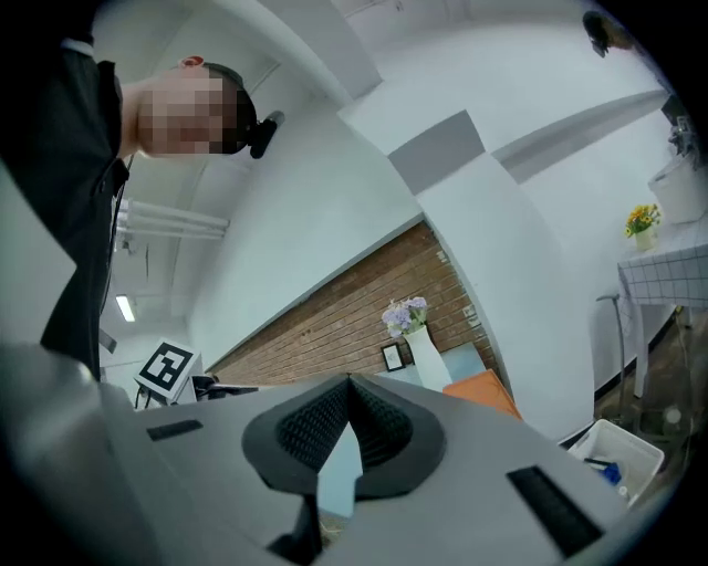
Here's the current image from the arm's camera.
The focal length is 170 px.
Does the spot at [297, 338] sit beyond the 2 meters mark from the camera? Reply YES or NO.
NO
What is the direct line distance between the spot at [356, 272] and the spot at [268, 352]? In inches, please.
Best guess: 50.2 inches.
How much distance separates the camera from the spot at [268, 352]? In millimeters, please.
It's roughly 1565 millimeters from the lens.
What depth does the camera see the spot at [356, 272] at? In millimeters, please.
That's 1041 millimeters.
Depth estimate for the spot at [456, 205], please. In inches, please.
The depth is 22.7 inches.
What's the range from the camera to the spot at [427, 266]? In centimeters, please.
83.3 centimeters from the camera.
